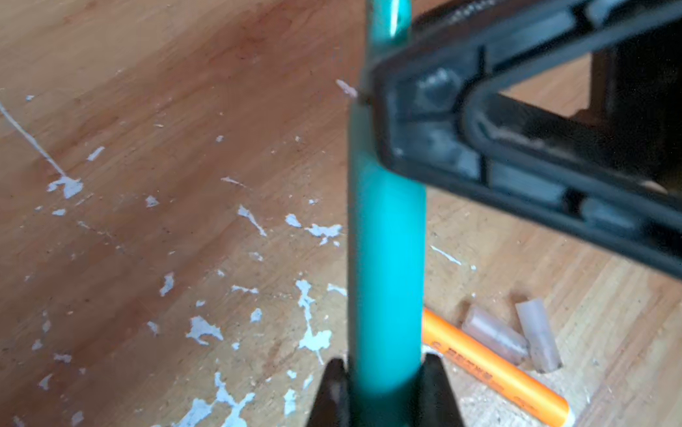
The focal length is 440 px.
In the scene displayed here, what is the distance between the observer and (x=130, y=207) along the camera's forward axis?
262 millimetres

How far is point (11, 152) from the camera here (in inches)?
10.29

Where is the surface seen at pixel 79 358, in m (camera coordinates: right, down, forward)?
(-0.128, 0.064, 0.244)

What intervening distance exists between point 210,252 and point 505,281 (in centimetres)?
17.6

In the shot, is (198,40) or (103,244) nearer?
(103,244)

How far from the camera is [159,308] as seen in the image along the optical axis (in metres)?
0.25

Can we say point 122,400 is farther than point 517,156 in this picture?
Yes

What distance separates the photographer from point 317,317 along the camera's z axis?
0.850ft

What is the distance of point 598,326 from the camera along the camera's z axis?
0.27m

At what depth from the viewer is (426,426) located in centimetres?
7.5

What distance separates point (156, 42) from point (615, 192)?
0.30 metres

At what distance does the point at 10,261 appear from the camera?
0.820 feet

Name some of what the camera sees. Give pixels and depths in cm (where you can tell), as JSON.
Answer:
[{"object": "orange pen", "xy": [491, 377], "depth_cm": 24.9}, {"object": "green pen", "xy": [385, 227]}]

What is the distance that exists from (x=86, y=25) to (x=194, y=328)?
0.635ft

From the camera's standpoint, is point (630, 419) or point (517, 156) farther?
point (630, 419)

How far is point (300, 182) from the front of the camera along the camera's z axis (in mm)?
275

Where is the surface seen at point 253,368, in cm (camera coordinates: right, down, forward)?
(-4.4, 7.3, 25.0)

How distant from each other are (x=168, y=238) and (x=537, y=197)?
0.765 ft
